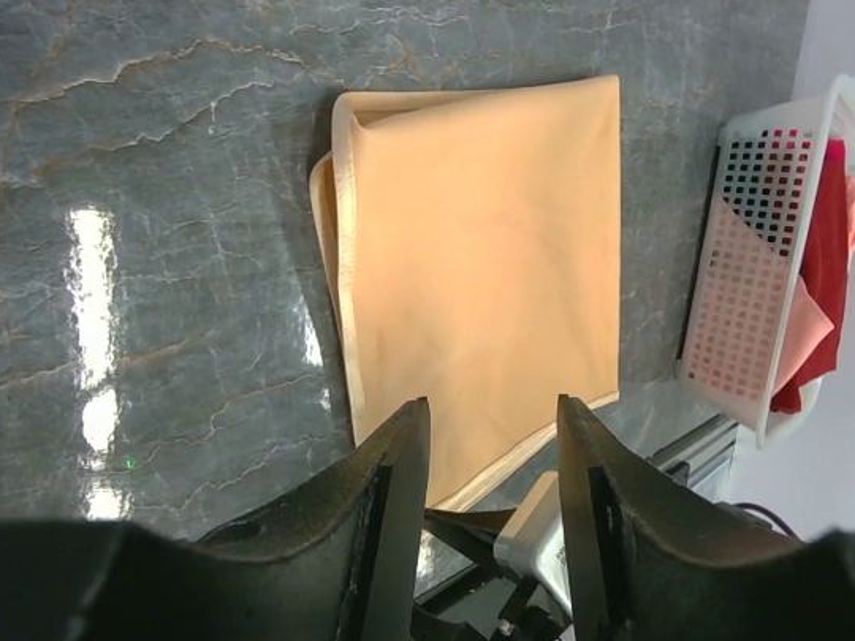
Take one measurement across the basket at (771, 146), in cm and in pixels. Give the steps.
True span ≈ 29.2 cm
Edge pixels: (733, 415), (807, 98)
Apparent span = √((807 − 733)² + (415 − 98)²) = 326 px
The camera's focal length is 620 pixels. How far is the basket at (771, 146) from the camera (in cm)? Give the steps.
Depth = focal length × true span / apparent span = 620 × 29.2 / 326 = 55.5 cm
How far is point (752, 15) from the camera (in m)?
0.612
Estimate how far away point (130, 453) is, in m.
0.231
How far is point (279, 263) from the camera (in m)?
0.263
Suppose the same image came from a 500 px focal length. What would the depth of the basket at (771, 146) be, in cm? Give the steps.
Depth = focal length × true span / apparent span = 500 × 29.2 / 326 = 44.8 cm
